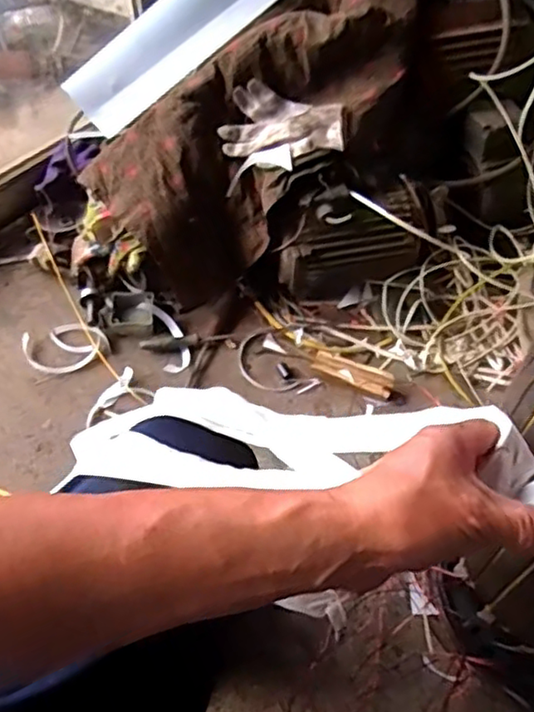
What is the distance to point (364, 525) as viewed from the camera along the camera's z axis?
1.022ft

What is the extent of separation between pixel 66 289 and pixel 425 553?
0.973 metres

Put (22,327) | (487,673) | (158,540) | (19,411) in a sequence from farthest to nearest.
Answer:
(22,327), (19,411), (487,673), (158,540)

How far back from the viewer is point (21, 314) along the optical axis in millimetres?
1148

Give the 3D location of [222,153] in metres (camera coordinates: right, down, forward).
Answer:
(-0.072, -0.319, 1.034)

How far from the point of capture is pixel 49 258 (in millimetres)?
1169

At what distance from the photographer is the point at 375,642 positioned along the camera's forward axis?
2.767 feet

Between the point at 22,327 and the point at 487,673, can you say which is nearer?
the point at 487,673

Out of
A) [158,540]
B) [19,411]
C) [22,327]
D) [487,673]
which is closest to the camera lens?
[158,540]

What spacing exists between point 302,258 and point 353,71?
30.0 cm

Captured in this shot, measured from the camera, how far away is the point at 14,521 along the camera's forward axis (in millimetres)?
298

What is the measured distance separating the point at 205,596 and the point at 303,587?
0.048 m

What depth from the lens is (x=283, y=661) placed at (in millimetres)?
829

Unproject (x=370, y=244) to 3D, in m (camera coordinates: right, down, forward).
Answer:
(0.168, -0.181, 1.068)

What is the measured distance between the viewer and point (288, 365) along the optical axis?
42.35 inches

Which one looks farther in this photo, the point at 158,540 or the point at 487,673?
the point at 487,673

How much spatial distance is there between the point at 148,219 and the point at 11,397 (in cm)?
36.4

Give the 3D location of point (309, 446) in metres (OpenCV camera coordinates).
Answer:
(0.030, 0.065, 0.466)

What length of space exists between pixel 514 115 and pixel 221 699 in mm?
991

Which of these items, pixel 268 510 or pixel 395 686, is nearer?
pixel 268 510

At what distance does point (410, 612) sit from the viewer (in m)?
0.863

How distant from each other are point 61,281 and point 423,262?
643 mm

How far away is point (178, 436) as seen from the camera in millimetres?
470
